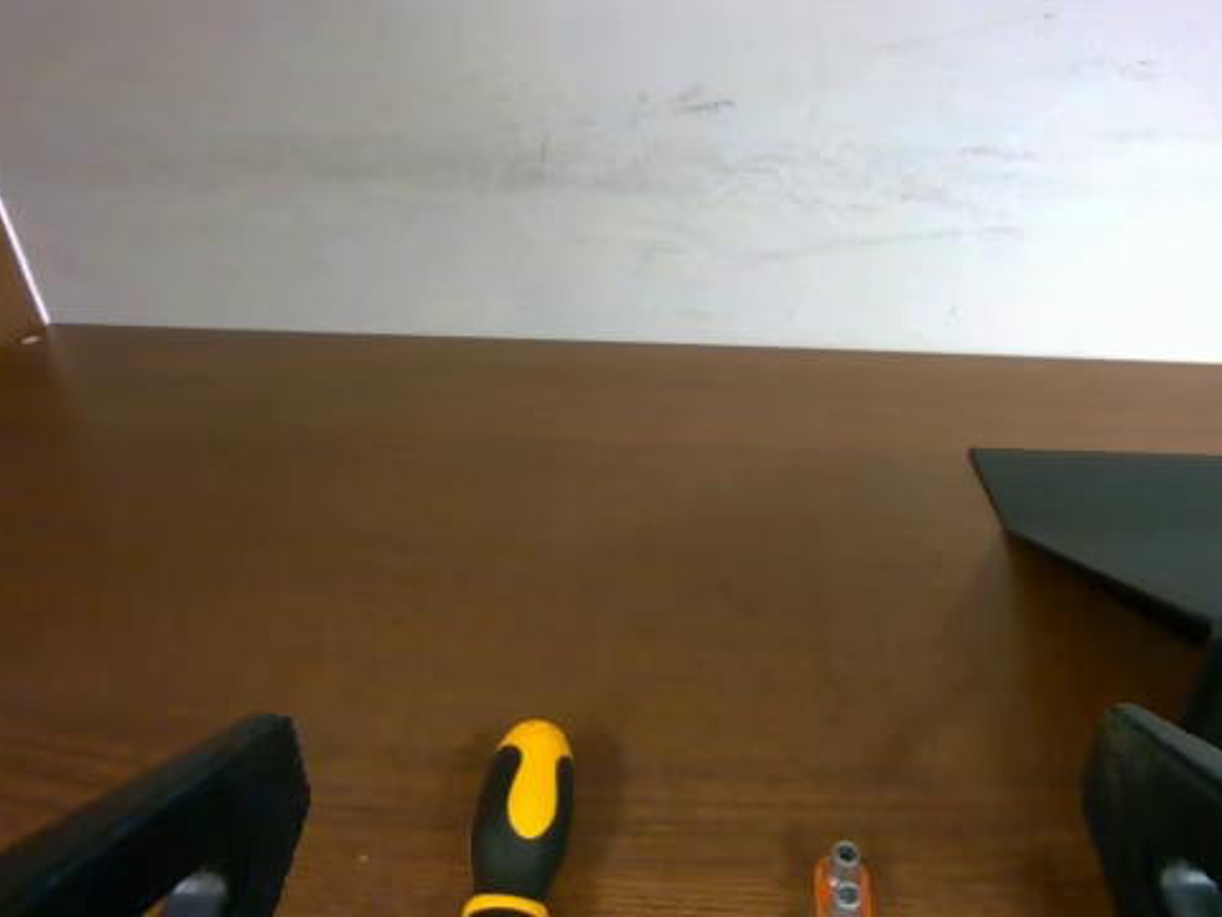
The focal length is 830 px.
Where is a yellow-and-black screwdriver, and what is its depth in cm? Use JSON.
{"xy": [525, 803], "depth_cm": 24.8}
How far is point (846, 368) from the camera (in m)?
0.598
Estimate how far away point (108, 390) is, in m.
0.548
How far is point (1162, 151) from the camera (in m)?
0.545
